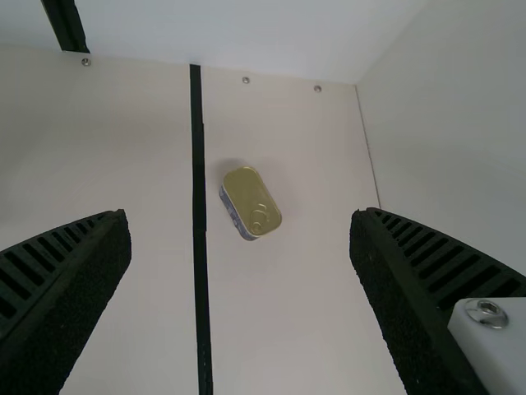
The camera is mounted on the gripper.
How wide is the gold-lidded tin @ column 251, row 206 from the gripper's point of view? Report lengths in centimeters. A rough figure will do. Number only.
6
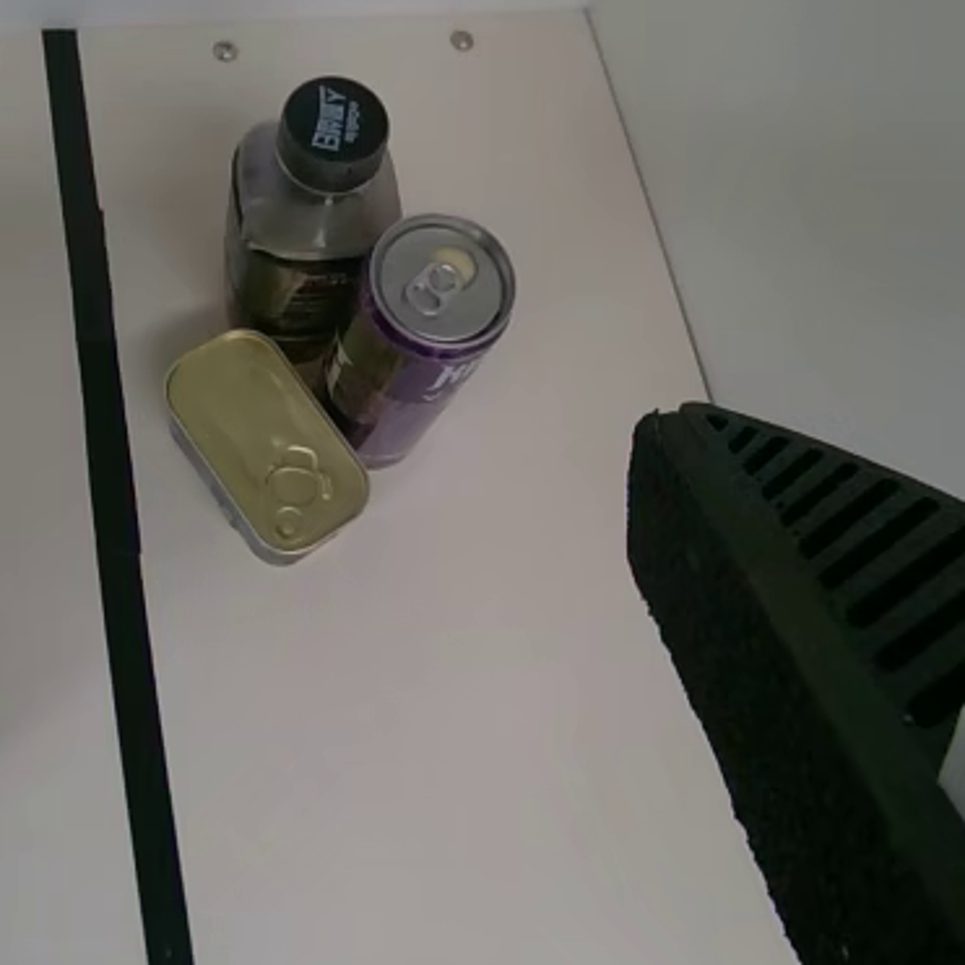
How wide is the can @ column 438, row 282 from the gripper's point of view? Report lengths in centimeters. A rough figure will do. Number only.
5
